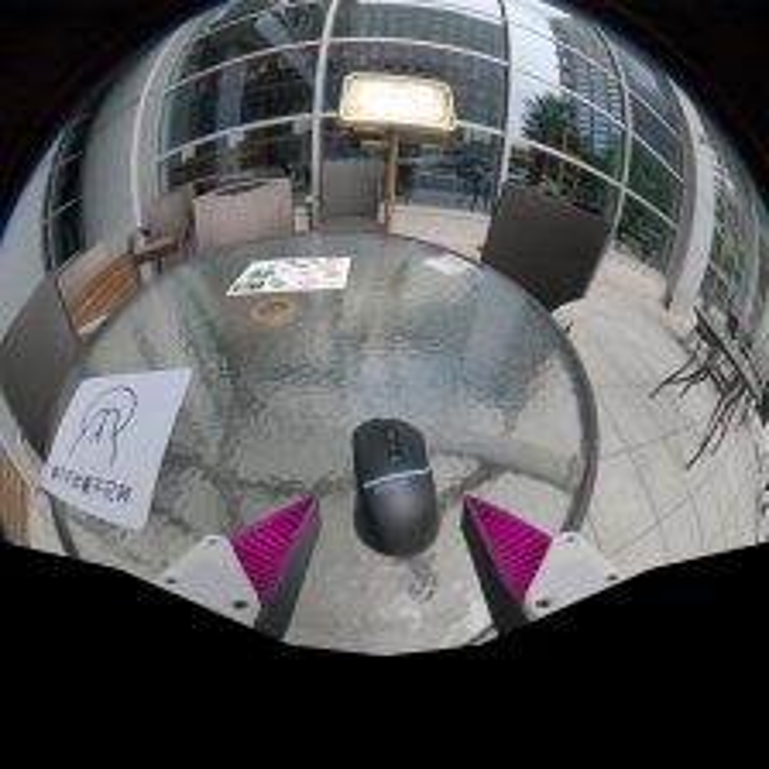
1. How wide is the small dark mouse near column 396, row 506 where the fingers would close on it?
A: 1 cm
B: 10 cm
C: 3 cm
D: 5 cm
D
